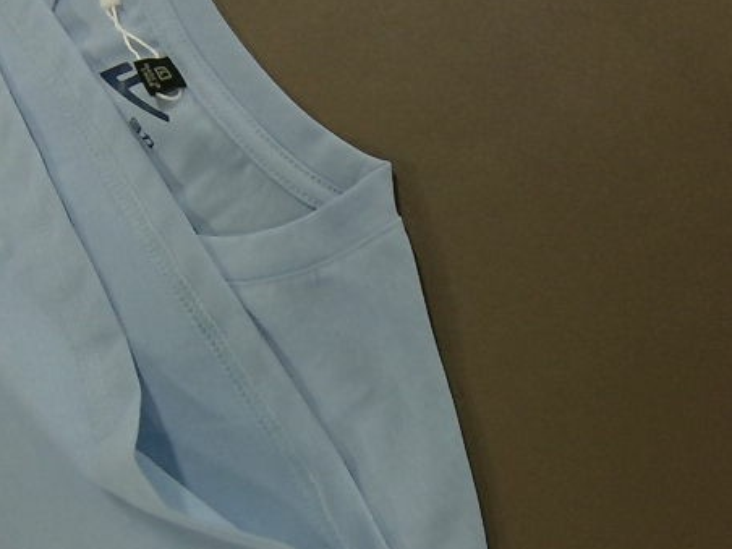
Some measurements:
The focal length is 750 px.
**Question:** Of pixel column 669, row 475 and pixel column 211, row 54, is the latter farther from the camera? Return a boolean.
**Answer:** true

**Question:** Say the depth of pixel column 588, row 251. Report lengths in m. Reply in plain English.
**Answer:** It's roughly 0.23 m from the lens.

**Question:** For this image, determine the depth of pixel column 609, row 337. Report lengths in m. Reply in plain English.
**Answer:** Approximately 0.23 m.

